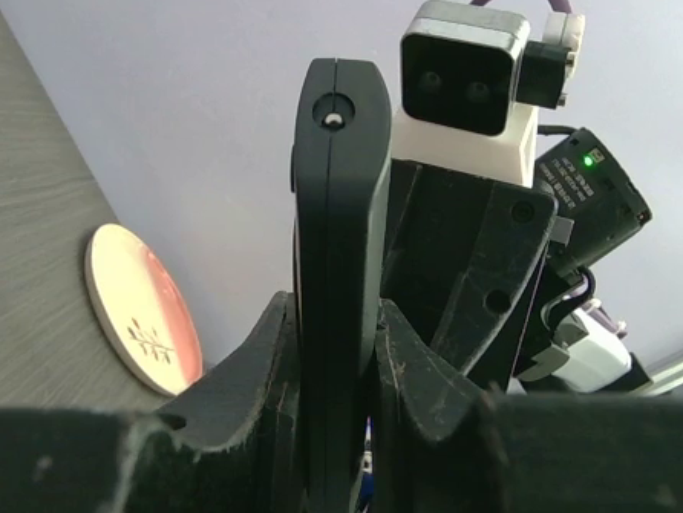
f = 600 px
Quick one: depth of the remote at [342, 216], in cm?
8.6 centimetres.
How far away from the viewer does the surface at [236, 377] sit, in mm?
It's 91 millimetres away.
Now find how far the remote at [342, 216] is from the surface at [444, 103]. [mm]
About 154 millimetres apart.
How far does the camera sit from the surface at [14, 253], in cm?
Around 49.9 centimetres.
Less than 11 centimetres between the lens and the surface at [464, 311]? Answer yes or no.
no
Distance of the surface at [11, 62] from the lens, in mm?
Its depth is about 657 millimetres.
